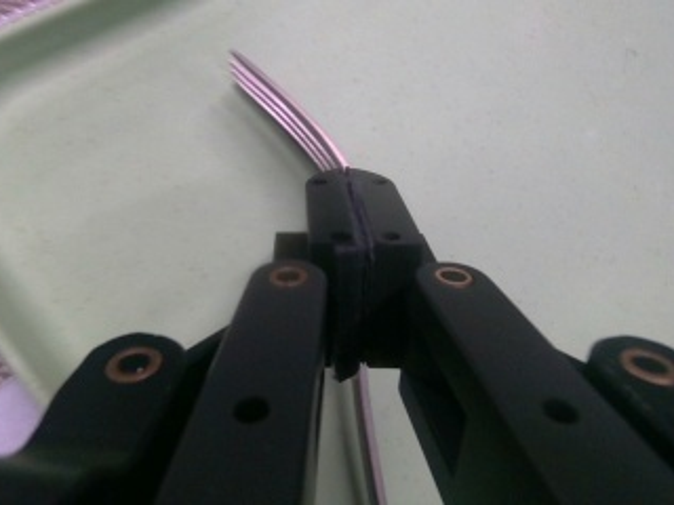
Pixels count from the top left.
[request] Along the viewing direction, how far away is the metal fork at (281, 112) in mm? No need to be exact. Use a full sentence.
[reply] From the lens, the metal fork at (281, 112) is about 124 mm away.
[request] What's the depth to the surface at (173, 352) in mm? No need to be exact. Use a full sentence.
[reply] From the viewpoint of this photo, the surface at (173, 352) is 64 mm away.
[request] Please compute the straight-line distance between the surface at (312, 184) and the metal fork at (281, 112). In mm, please. No need to be exact. Use a full sentence.
[reply] Going straight from the surface at (312, 184) to the metal fork at (281, 112) covers 32 mm.
[request] Guess how far the surface at (201, 26) is from the lens. In mm, please. No need to be exact. Use a full sentence.
[reply] The camera is separated from the surface at (201, 26) by 120 mm.
